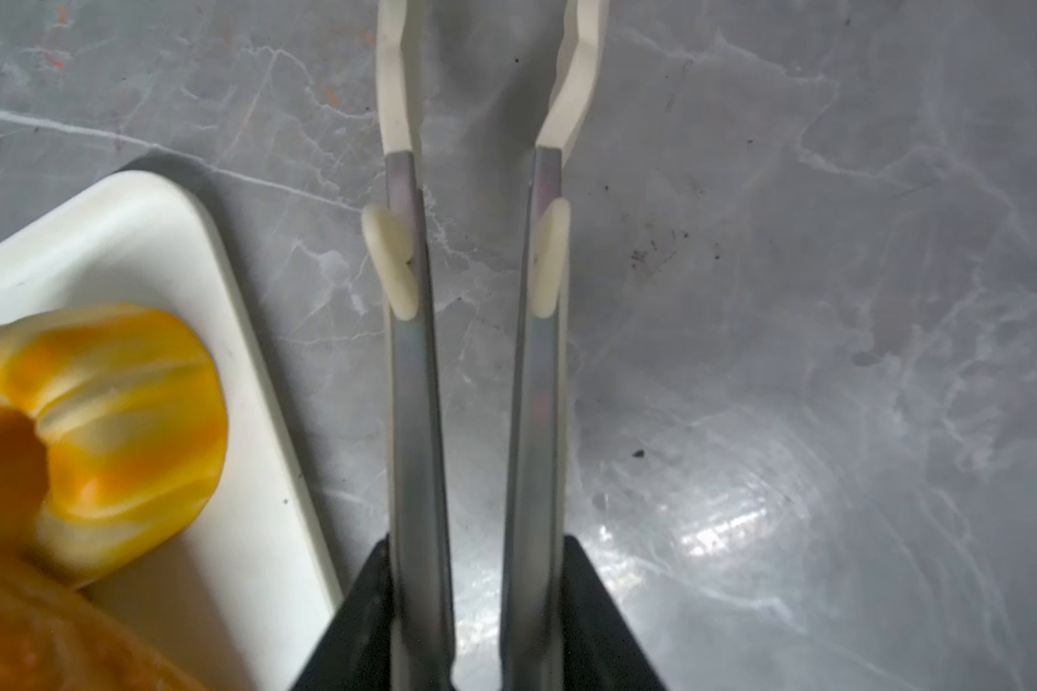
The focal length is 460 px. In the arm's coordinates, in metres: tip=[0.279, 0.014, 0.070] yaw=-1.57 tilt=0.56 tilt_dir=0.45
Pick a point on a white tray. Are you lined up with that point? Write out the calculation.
White tray: pixel (234, 596)
Spot straight below the gripper: (470, 560)
Gap right in the image ≈ -0.108 m
Gap up in the image ≈ -0.053 m
Image right, in the arm's axes = (cos(yaw), sin(yaw)) = (cos(-1.57), sin(-1.57)) = (0.001, -1.000)
Image up, in the arm's axes = (-sin(yaw), cos(yaw)) = (1.000, 0.001)
Move = gap right × image right + gap up × image up = -0.108 × (0.001, -1.000) + (-0.053) × (1.000, 0.001) = (-0.053, 0.108) m
Goal = tip + move = (0.279, 0.014) + (-0.053, 0.108) = (0.226, 0.122) m
Length of the move = √((-0.053)² + 0.108²) = 0.120 m
Lined up (within 0.02 m)? 0.120 ≥ 0.02, so no
